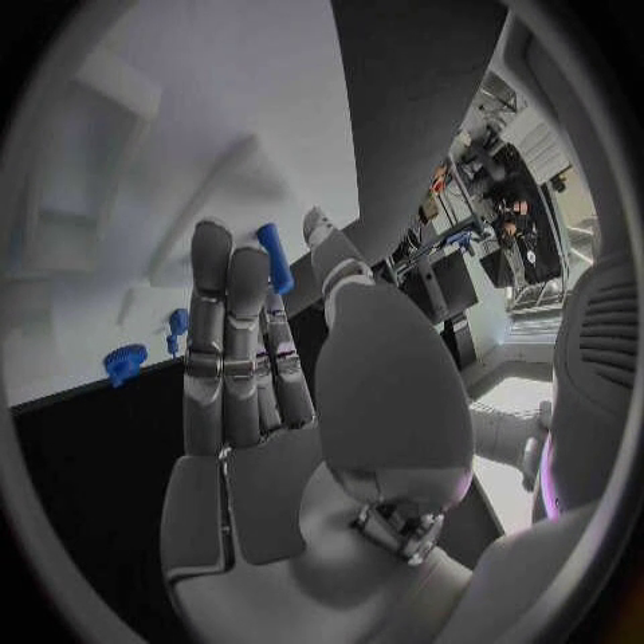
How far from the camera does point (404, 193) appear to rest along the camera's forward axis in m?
0.202

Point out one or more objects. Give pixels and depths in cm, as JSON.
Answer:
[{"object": "blue peg", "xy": [274, 254], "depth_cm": 12.1}]

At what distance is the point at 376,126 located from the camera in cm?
9.2

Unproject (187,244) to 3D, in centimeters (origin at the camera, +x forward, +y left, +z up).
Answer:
(9.3, 8.2, 3.9)

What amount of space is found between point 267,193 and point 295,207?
3.4 centimetres

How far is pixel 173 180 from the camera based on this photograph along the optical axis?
5.9 centimetres

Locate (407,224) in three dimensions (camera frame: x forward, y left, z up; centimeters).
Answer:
(33.2, -19.1, 16.2)

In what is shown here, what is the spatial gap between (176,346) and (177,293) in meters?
0.075

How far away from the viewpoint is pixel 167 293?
122 mm

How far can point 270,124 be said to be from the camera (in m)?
0.064

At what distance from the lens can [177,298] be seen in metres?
0.136

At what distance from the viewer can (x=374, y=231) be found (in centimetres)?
28.8

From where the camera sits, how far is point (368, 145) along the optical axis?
4.23 inches

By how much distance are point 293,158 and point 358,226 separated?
17.0 centimetres

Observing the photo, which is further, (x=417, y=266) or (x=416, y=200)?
(x=417, y=266)

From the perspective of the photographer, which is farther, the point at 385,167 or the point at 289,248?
the point at 289,248

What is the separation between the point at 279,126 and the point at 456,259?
1.191 m

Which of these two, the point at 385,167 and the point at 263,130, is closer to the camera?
the point at 263,130
